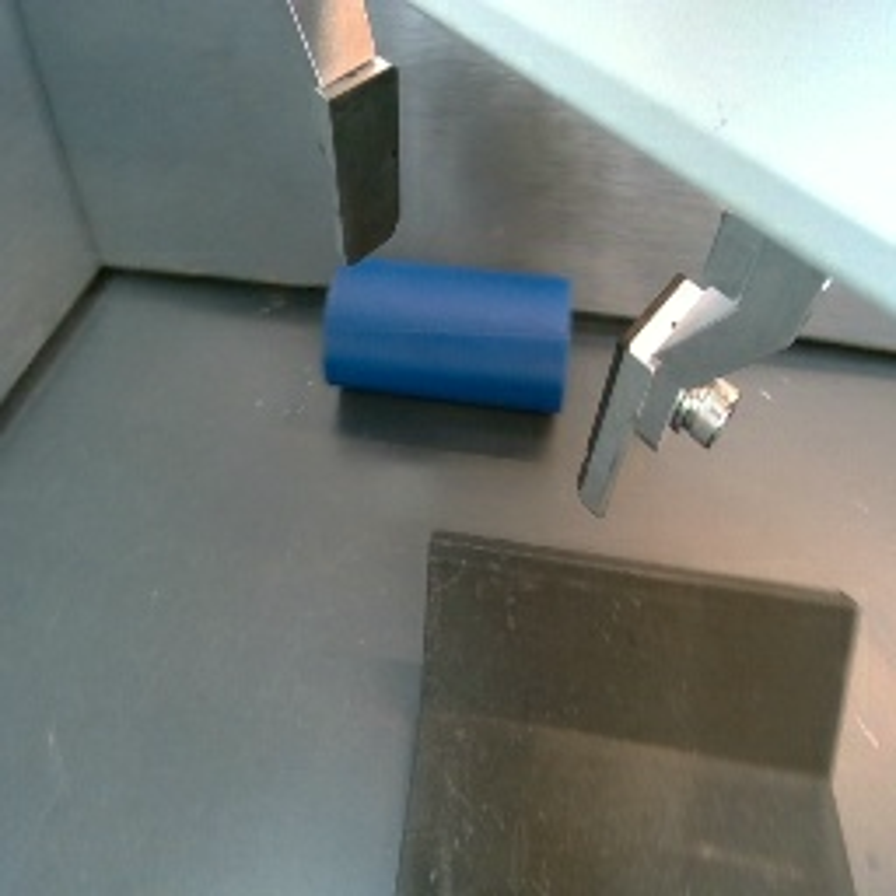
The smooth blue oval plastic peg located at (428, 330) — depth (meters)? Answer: 0.220 m
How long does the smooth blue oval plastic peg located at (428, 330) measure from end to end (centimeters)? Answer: 9.7 cm
